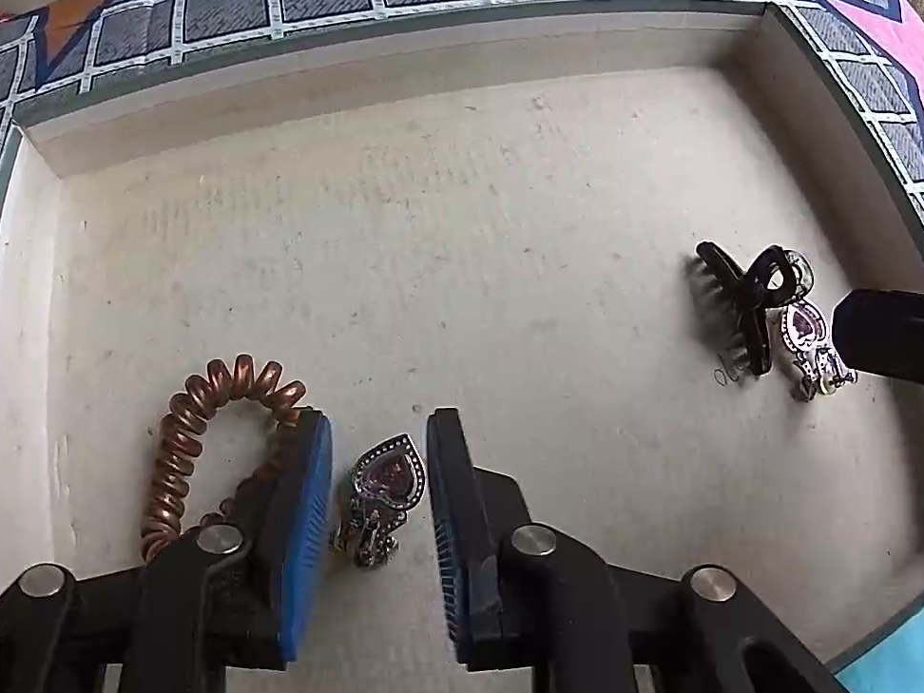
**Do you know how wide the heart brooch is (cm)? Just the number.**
1.6

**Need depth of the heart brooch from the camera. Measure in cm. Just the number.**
13.5

